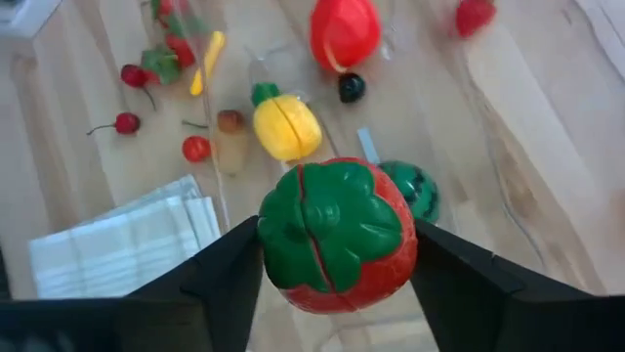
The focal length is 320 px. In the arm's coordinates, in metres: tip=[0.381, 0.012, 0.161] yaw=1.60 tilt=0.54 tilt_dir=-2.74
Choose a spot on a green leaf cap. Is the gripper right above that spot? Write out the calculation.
Green leaf cap: pixel (337, 235)
Spot straight below the gripper: (341, 229)
Offset right in the image ~ 0.003 m
Offset up in the image ~ 0.000 m
Image right, in the arm's axes = (cos(yaw), sin(yaw)) = (cos(1.60), sin(1.60)) = (-0.029, 1.000)
Image up, in the arm's axes = (-sin(yaw), cos(yaw)) = (-1.000, -0.029)
Move = offset right * image right + offset up * image up = 0.003 * (-0.029, 1.000) + 0.000 * (-1.000, -0.029) = (0.000, 0.003) m
New position = tip + move = (0.381, 0.012) + (0.000, 0.003) = (0.381, 0.015) m
Distance to move = sqrt(0.000**2 + 0.003**2) = 0.003 m
Lined up (within 0.02 m)? 0.003 < 0.02, so yes
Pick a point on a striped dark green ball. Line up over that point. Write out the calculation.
Striped dark green ball: pixel (418, 192)
Spot straight below the gripper: (341, 229)
Offset right in the image ~ 0.039 m
Offset up in the image ~ 0.024 m
Image right, in the arm's axes = (cos(yaw), sin(yaw)) = (cos(1.60), sin(1.60)) = (-0.029, 1.000)
Image up, in the arm's axes = (-sin(yaw), cos(yaw)) = (-1.000, -0.029)
Move = offset right * image right + offset up * image up = 0.039 * (-0.029, 1.000) + 0.024 * (-1.000, -0.029) = (-0.025, 0.038) m
New position = tip + move = (0.381, 0.012) + (-0.025, 0.038) = (0.356, 0.050) m
Distance to move = sqrt((-0.025)**2 + 0.038**2) = 0.045 m
Lined up already (within 0.02 m)? 0.045 >= 0.02, so no
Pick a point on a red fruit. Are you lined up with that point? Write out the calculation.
Red fruit: pixel (344, 31)
Spot straight below the gripper: (341, 229)
Offset right in the image ~ -0.010 m
Offset up in the image ~ 0.143 m
Image right, in the arm's axes = (cos(yaw), sin(yaw)) = (cos(1.60), sin(1.60)) = (-0.029, 1.000)
Image up, in the arm's axes = (-sin(yaw), cos(yaw)) = (-1.000, -0.029)
Move = offset right * image right + offset up * image up = -0.010 * (-0.029, 1.000) + 0.143 * (-1.000, -0.029) = (-0.143, -0.014) m
New position = tip + move = (0.381, 0.012) + (-0.143, -0.014) = (0.238, -0.002) m
Distance to move = sqrt((-0.143)**2 + (-0.014)**2) = 0.144 m
Lined up (within 0.02 m)? 0.144 >= 0.02, so no
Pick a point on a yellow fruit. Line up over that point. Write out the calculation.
Yellow fruit: pixel (286, 127)
Spot straight below the gripper: (341, 229)
Offset right in the image ~ -0.055 m
Offset up in the image ~ 0.074 m
Image right, in the arm's axes = (cos(yaw), sin(yaw)) = (cos(1.60), sin(1.60)) = (-0.029, 1.000)
Image up, in the arm's axes = (-sin(yaw), cos(yaw)) = (-1.000, -0.029)
Move = offset right * image right + offset up * image up = -0.055 * (-0.029, 1.000) + 0.074 * (-1.000, -0.029) = (-0.072, -0.057) m
New position = tip + move = (0.381, 0.012) + (-0.072, -0.057) = (0.309, -0.045) m
Distance to move = sqrt((-0.072)**2 + (-0.057)**2) = 0.092 m
Lined up already (within 0.02 m)? 0.092 >= 0.02, so no
